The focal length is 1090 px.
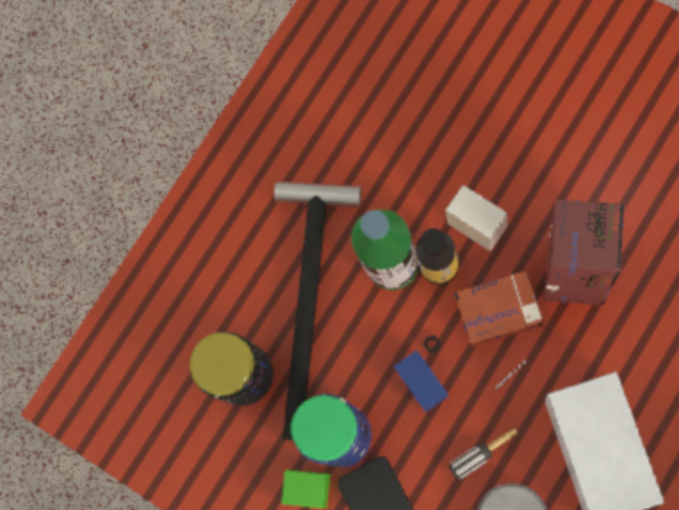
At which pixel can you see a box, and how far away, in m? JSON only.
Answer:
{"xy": [498, 309], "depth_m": 1.330}

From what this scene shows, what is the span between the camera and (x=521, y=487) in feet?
4.181

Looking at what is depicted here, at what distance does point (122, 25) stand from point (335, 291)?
136.4cm

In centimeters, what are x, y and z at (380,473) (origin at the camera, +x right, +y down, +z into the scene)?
(5.0, 26.6, 132.7)

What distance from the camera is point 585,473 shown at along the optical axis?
1.217 m

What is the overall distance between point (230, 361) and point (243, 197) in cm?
26.1

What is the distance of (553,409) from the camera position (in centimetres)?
123.9

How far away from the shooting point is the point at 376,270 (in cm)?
127.0

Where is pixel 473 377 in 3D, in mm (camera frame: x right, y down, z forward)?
(166, 151, 1346)

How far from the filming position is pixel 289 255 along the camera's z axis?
4.640ft

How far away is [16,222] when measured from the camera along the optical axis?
8.072 feet

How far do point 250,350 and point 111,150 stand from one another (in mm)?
1300

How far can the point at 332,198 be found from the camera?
139.8cm

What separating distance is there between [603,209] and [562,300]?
0.205m

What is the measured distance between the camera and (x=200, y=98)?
2.465 metres
